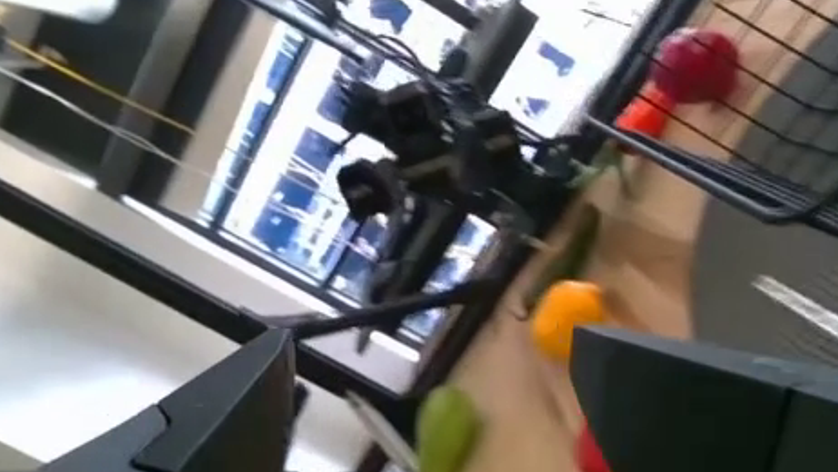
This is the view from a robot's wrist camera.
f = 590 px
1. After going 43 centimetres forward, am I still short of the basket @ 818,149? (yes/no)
no
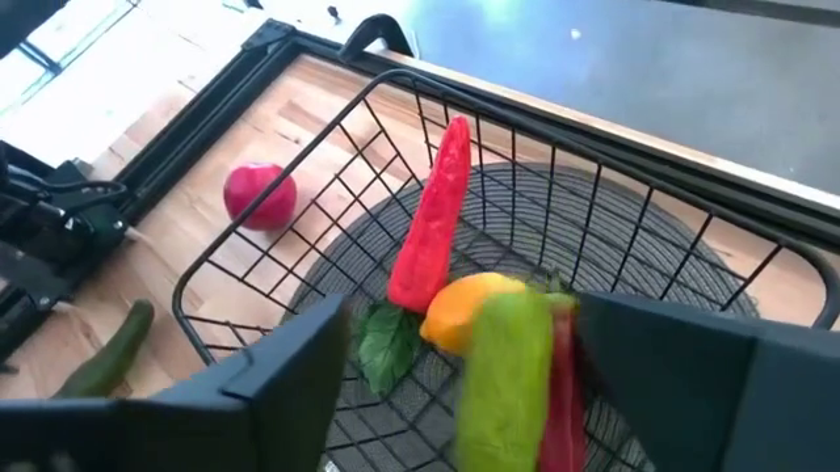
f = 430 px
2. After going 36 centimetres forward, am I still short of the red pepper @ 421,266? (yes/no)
no
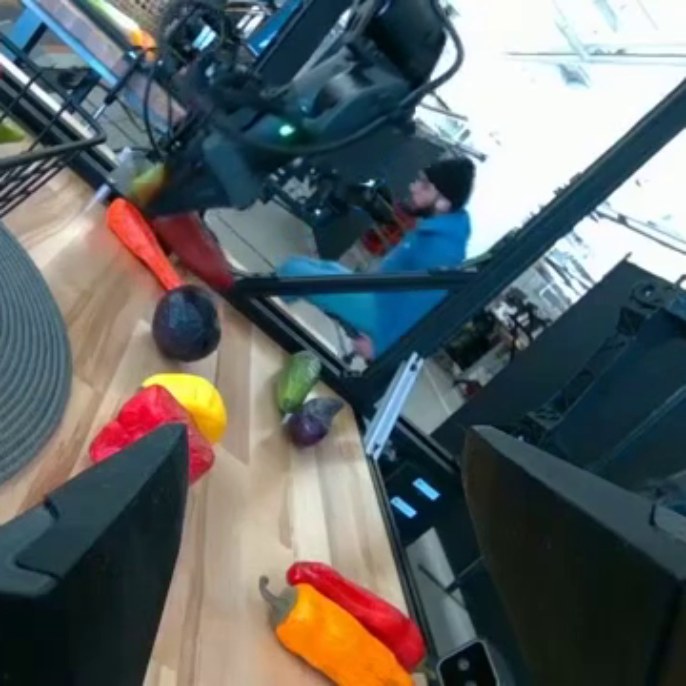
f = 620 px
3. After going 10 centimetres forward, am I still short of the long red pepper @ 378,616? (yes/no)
yes
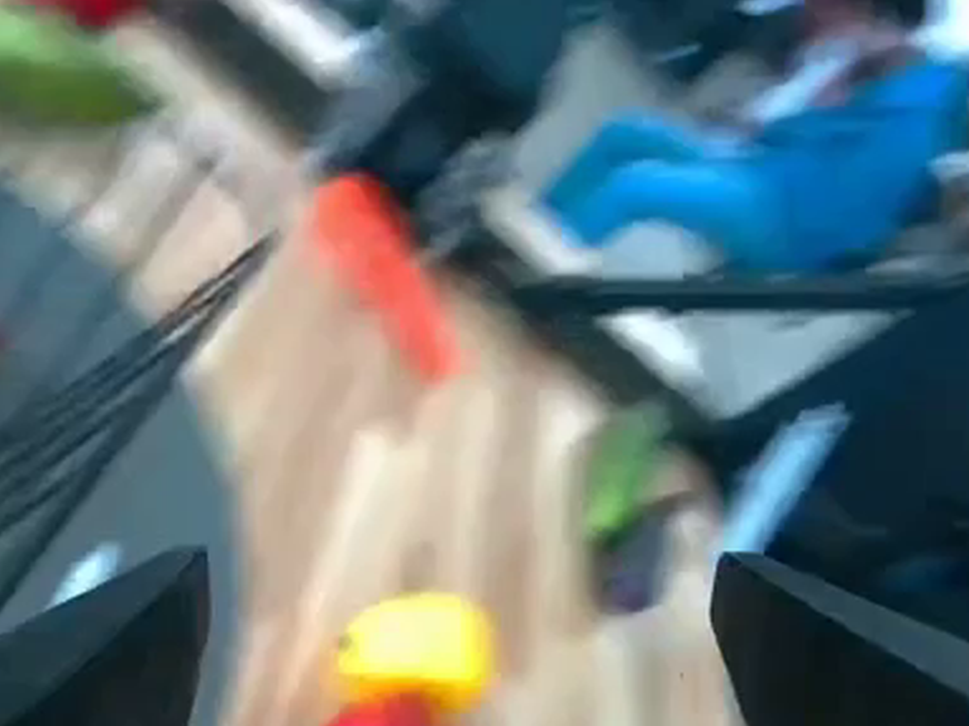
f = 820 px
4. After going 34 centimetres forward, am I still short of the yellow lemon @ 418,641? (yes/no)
no
